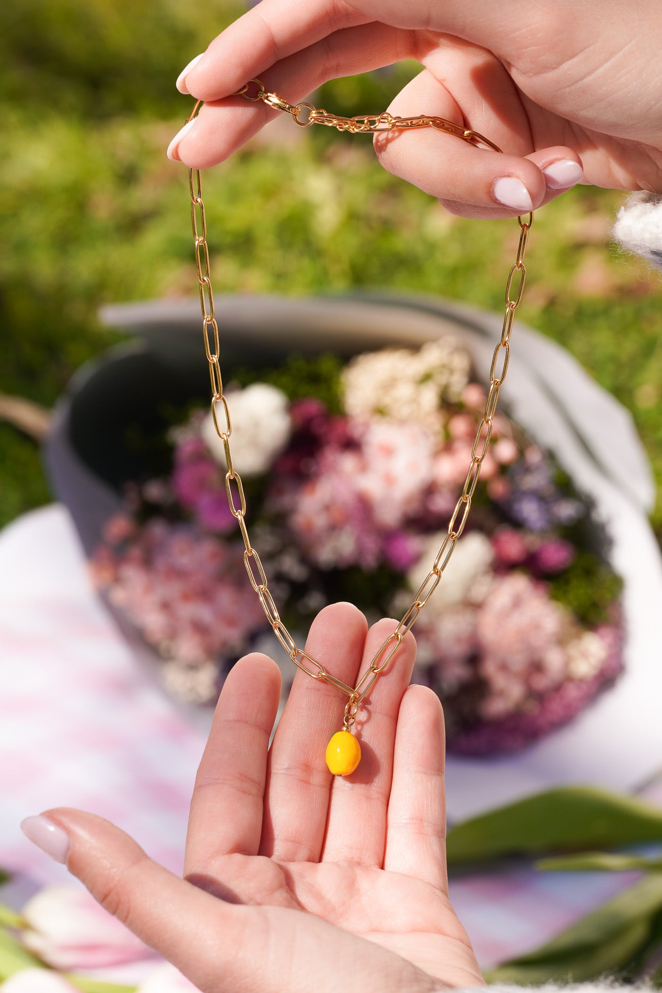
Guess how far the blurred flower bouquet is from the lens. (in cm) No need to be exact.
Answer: 53 centimetres, roughly.
